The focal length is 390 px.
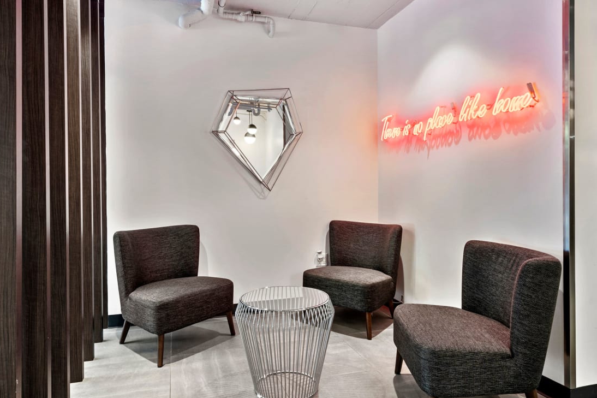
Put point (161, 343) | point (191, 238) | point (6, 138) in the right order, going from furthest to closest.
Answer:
1. point (191, 238)
2. point (161, 343)
3. point (6, 138)

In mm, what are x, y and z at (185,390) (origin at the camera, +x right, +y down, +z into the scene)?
(-674, 1136, 2342)

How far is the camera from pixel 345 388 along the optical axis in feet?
7.63

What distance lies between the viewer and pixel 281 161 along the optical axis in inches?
153

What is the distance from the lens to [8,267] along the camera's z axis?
1.33m

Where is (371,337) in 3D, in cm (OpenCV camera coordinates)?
(59, 111, 313)

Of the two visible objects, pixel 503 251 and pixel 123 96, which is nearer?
pixel 503 251

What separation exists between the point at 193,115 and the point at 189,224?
39.7 inches

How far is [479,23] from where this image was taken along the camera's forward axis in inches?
107

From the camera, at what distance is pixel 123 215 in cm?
343

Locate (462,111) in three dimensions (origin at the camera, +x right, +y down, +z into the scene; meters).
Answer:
(1.23, -0.66, 2.88)

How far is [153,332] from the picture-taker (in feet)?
8.67

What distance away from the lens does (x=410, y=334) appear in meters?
2.07

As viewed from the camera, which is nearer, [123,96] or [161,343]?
[161,343]

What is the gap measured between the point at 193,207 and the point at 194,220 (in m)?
0.12

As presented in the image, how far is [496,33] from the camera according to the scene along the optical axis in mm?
2570

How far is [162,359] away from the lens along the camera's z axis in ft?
8.80

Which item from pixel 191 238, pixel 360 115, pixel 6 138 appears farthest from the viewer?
pixel 360 115

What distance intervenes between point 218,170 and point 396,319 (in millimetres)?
2157

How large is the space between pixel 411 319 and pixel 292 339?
1.14 metres

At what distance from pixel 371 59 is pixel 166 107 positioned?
220cm

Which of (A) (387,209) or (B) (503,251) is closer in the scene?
(B) (503,251)

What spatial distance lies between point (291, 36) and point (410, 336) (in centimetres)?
306
